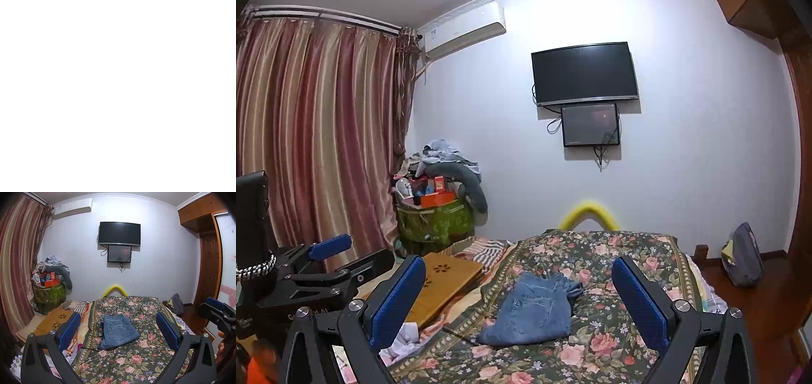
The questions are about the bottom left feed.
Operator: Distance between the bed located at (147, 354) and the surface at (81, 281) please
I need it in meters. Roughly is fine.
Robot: Just about 1.60m.
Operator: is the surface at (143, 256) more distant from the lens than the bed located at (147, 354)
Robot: Yes.
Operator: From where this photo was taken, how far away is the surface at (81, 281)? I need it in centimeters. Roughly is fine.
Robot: About 161cm from the camera.
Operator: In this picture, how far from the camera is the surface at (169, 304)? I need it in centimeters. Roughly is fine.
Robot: 169cm or so.
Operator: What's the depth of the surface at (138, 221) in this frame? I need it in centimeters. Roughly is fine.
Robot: About 137cm.
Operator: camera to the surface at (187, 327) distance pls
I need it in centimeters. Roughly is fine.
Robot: Maybe 55cm.
